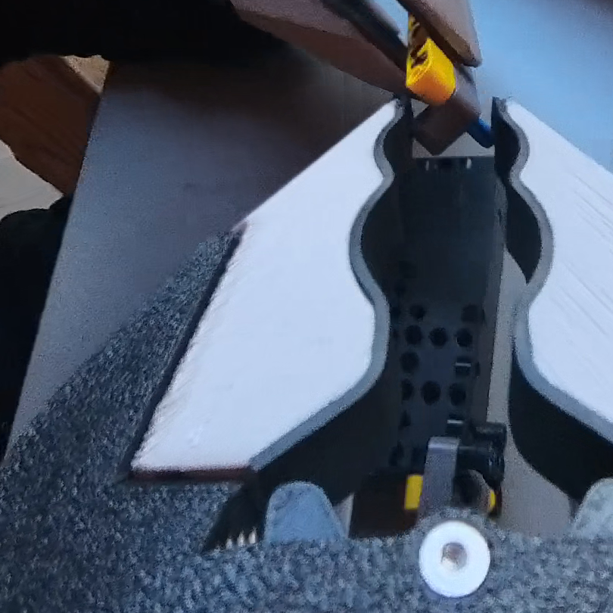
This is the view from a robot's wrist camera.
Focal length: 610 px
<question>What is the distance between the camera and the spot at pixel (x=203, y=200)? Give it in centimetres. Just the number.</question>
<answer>29</answer>
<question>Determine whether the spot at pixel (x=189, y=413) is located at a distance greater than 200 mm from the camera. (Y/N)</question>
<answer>N</answer>
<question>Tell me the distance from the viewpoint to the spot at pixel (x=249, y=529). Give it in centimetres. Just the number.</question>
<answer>7</answer>
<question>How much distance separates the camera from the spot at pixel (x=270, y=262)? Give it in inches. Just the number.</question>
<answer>4</answer>
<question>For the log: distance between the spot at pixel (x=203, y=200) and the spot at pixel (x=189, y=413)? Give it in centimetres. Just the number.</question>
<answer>23</answer>
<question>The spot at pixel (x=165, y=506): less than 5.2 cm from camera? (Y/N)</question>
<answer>N</answer>
